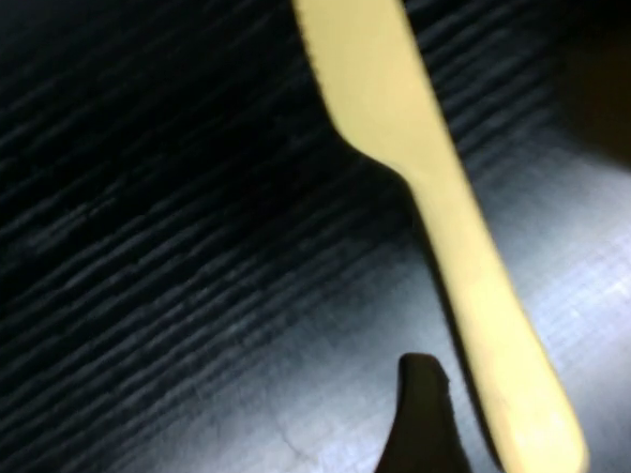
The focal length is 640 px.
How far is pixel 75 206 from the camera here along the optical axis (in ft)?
0.428

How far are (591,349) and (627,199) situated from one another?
0.039 meters

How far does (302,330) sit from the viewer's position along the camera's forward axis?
14.6cm

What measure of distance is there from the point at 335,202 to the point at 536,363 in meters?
0.058

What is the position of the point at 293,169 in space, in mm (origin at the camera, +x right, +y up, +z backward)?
(-5, 14, -138)

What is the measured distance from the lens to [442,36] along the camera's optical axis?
0.453 feet

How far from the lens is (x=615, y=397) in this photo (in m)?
0.168

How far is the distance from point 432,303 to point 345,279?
2.2cm

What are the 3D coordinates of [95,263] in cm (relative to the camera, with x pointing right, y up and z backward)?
(-4.5, -0.6, -13.3)

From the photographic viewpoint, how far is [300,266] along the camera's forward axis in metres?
0.143

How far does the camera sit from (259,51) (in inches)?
5.18

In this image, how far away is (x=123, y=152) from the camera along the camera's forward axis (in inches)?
5.12

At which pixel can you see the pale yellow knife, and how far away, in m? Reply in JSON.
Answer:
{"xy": [434, 222], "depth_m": 0.140}

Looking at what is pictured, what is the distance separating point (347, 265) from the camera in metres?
0.145

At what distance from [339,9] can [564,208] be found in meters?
0.071
